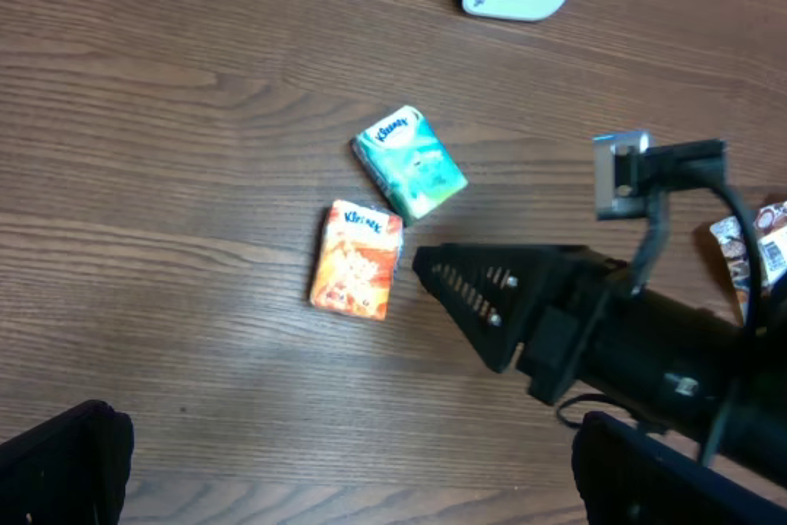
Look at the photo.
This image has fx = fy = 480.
Input: gripper aperture needed for the teal tissue pack? Give it in inches. Roughly is fine. Tell me briefly.
Output: 2 inches or so.
Input: Any idea how wide the orange packet is? Give it in inches. Roughly is fine. Tell me briefly.
Output: Somewhere near 2 inches.
Input: What is the real-world size of the orange packet at its longest? Give it in inches. Roughly is fine. Answer in a sentence.
Output: I'd say 3 inches.
Input: How much distance separates the camera from the orange packet? Give it in inches. Roughly is fine. Tell me briefly.
Output: Maybe 13 inches.
Input: What is the depth value of the teal tissue pack? Give it in inches. Roughly is fine. Tell me briefly.
Output: Approximately 13 inches.
